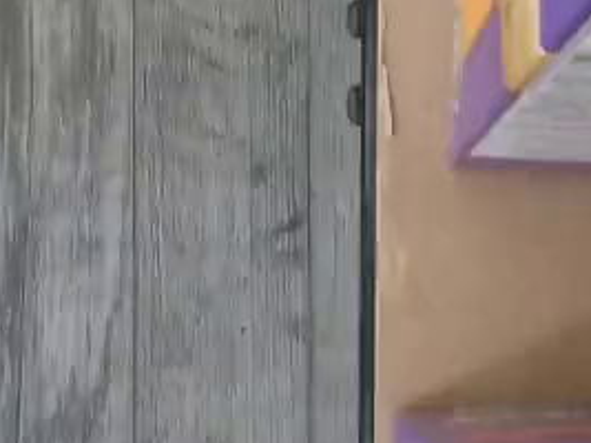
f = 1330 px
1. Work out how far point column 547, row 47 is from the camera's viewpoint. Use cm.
16.5 cm
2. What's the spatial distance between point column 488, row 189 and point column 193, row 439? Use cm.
11.6 cm
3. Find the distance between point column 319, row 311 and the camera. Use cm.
36.1 cm
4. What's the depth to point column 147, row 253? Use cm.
36.3 cm
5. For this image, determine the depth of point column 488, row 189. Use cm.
29.4 cm
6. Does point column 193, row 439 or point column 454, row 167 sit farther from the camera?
point column 193, row 439
